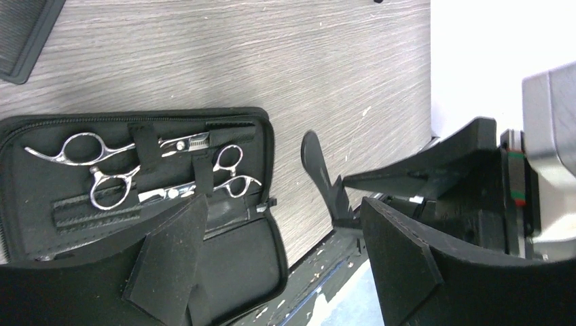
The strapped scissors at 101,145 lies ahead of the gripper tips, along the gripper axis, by 6.1 centimetres.
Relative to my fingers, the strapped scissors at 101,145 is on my left.
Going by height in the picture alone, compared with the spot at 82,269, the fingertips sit higher.
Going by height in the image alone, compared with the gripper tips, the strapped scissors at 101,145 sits higher.
